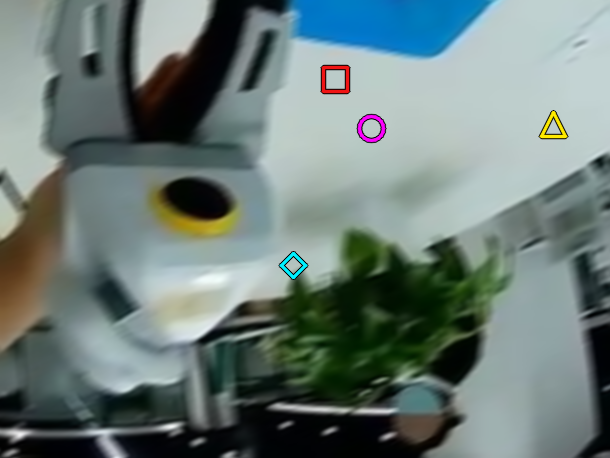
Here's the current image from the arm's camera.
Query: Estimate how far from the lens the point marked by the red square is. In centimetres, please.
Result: 40.1 cm
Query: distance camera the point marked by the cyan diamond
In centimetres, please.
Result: 131.2 cm
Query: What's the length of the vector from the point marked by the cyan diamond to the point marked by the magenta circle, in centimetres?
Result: 83.0 cm
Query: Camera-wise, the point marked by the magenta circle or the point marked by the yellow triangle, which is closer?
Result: The point marked by the magenta circle
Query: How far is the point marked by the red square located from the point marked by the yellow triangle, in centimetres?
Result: 44.6 cm
